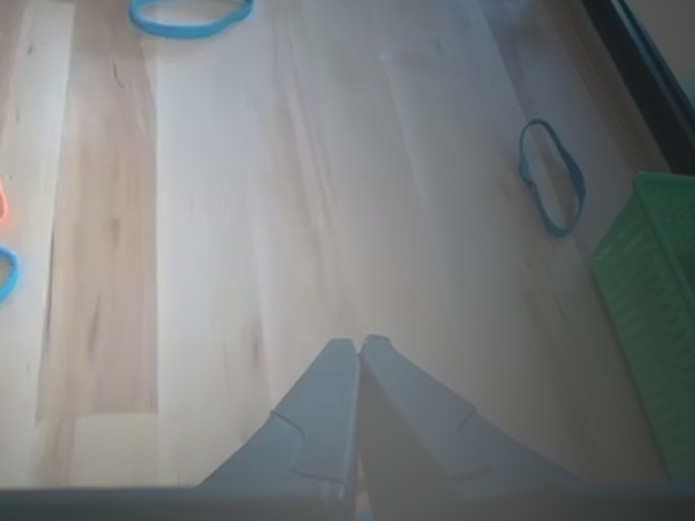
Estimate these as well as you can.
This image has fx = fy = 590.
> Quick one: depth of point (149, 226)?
Around 258 mm.
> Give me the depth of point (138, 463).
Roughly 209 mm.
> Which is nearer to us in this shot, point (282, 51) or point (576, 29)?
Closer: point (282, 51)
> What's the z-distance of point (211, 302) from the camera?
Roughly 249 mm from the viewpoint.
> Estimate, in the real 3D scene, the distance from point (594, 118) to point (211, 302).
~284 mm
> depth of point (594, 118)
Point (594, 118) sits about 394 mm away.
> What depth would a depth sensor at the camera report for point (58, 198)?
About 251 mm from the camera.
